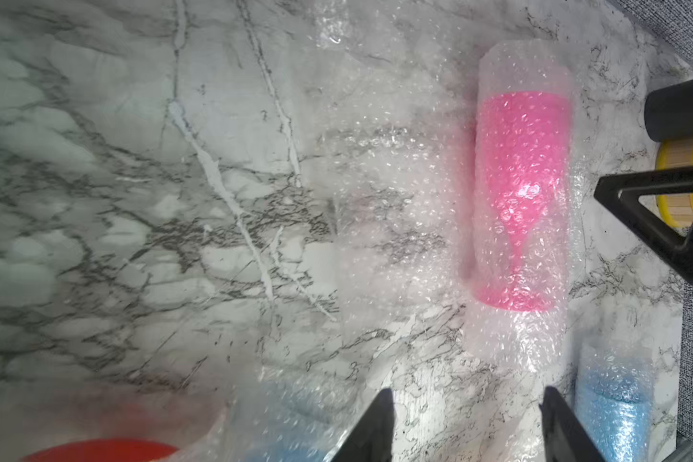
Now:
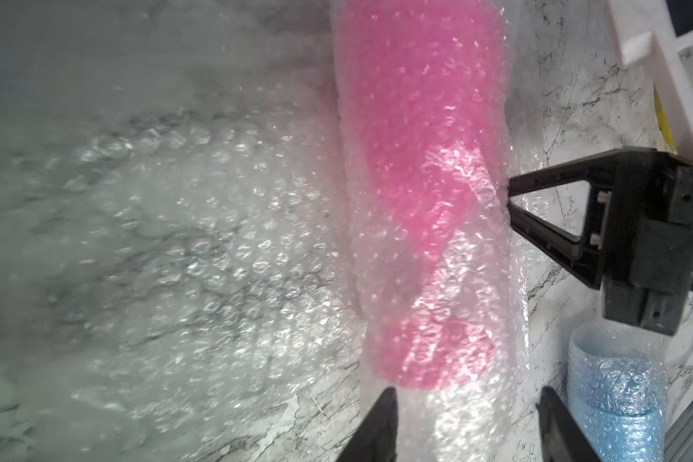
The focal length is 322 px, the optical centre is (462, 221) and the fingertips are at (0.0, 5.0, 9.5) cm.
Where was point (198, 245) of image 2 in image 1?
[394, 202]
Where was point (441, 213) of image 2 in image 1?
[529, 213]
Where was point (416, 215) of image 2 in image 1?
[514, 211]
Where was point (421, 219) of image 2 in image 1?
[516, 215]
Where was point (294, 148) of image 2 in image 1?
[448, 160]
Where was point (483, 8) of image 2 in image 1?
[563, 102]
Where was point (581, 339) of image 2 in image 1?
[592, 343]
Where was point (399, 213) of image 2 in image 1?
[504, 208]
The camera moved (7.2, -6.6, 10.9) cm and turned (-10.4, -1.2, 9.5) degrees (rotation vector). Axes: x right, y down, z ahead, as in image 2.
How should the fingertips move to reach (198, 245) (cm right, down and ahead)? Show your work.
Match in image 1: (394, 202)
Lens distortion: small
Corrected for the turn = (394, 202) rotated by (10.4, 1.2, -9.5) degrees = (392, 154)
Shift in x = 392 - 198 = 194 px
Pixels from centre = 392 - 462 = -70 px
Depth = (focal length · move right - pixels from centre · move ahead) / shift = (322 · 7.2 - (-70) · 10.9) / 194 = (2318.4 - (-763)) / 194 = 3081.4 / 194 = 15.9 cm
Right of the camera = (x - centre x) · depth / focal length = (198 - 462) · 15.9 / 322 = -13.0 cm
Down from the camera = (y - centre y) · depth / focal length = (245 - 221) · 15.9 / 322 = 1.2 cm
Offset = (right, down, depth) - fingertips = (-13.0, 1.2, 15.9) - (0.0, 5.0, 9.5) = (-13.0, -3.8, 6.4) cm
Between the fingers? no
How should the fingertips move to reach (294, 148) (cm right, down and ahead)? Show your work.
Match in image 1: (448, 160)
Lens distortion: small
Corrected for the turn = (448, 160) rotated by (10.4, 1.2, -9.5) degrees = (439, 100)
Shift in x = 439 - 294 = 145 px
Pixels from centre = 439 - 462 = -23 px
Depth = (focal length · move right - pixels from centre · move ahead) / shift = (322 · 7.2 - (-23) · 10.9) / 145 = (2318.4 - (-250.7)) / 145 = 2569.1 / 145 = 17.7 cm
Right of the camera ≈ -9.3 cm
Down from the camera ≈ -3.8 cm
Offset = (right, down, depth) - fingertips = (-9.3, -3.8, 17.7) - (0.0, 5.0, 9.5) = (-9.3, -8.8, 8.2) cm
Between the fingers? no
